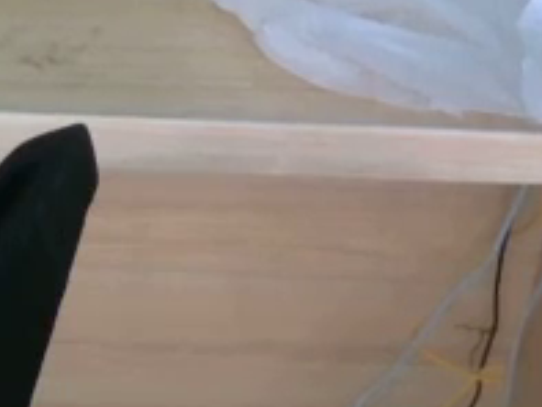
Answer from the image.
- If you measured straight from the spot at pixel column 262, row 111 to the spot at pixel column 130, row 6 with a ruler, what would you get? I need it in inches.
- 3.3 inches
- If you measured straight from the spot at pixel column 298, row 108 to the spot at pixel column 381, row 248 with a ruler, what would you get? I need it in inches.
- 25.1 inches
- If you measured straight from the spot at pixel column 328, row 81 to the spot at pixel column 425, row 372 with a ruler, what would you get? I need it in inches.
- 29.8 inches
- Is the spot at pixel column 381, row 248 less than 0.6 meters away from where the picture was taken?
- No
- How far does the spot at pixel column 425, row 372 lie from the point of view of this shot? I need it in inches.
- 38.5 inches
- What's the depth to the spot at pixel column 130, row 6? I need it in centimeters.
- 31.9 centimeters
